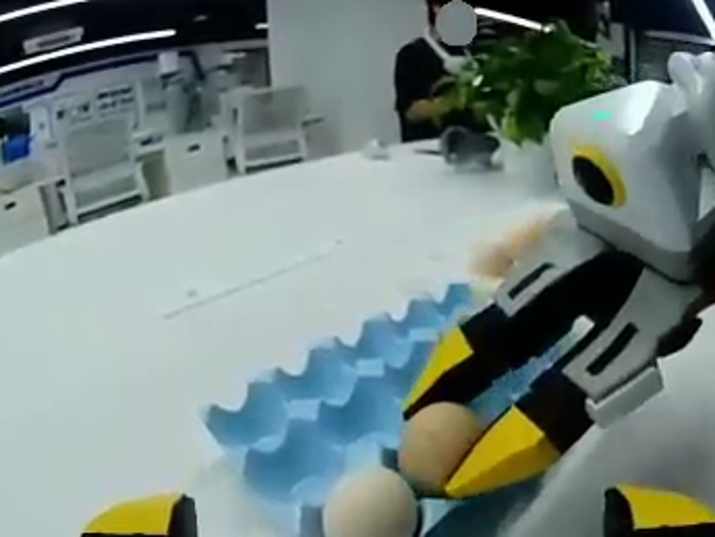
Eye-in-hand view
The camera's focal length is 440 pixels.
The z-distance from the camera to the white table at pixel [90, 347] is 37.2 cm.
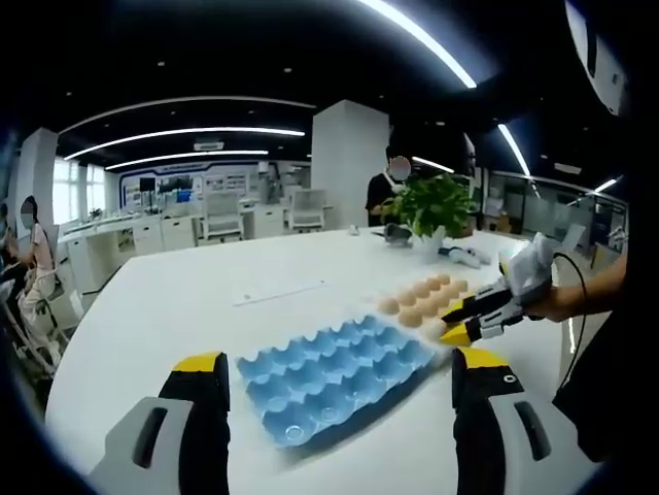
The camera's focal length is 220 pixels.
The z-distance from the camera to the point at [434, 238] is 83.0 cm.
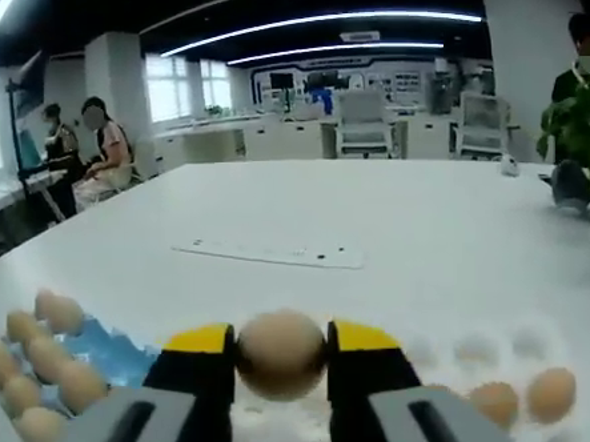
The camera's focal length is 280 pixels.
The z-distance from the camera to the white strip at pixel [276, 254] is 39.0 cm.
